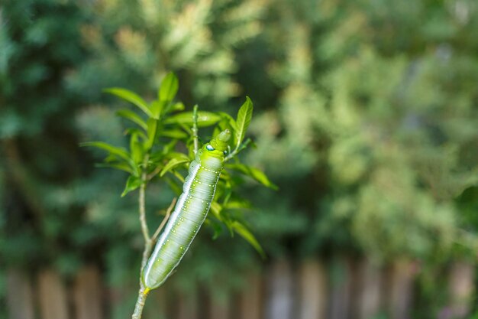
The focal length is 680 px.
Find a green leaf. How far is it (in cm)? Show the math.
Pixel: (188, 118)
Edges: (164, 120), (220, 118)
Size in the image = √((220 - 164)² + (120 - 118)²) = 56 px
Physical size ≈ 2.4 cm
Depth = focal length · physical size / size in the image = 680 · 2.4 / 56 = 29.1 cm
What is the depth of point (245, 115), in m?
0.255
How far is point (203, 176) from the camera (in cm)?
24.2
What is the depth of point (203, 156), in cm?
24.2
